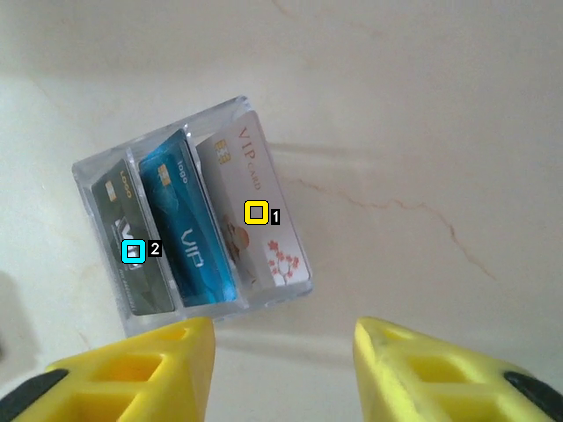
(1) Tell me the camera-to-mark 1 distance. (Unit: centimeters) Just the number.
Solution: 17.4
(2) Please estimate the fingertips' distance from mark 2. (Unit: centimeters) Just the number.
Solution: 13.3
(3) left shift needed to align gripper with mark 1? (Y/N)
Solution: Y.
